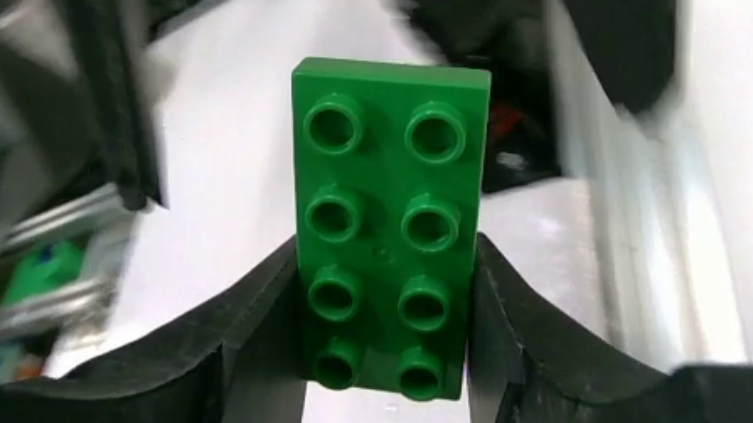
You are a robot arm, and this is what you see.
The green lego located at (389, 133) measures 31 millimetres across.
